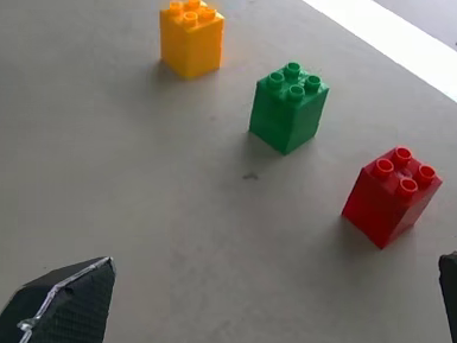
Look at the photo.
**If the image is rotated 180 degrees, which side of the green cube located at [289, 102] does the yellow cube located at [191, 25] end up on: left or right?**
right

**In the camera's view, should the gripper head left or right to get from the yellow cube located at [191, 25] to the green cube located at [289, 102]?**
right

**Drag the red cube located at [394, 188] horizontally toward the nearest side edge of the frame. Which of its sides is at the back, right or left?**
left

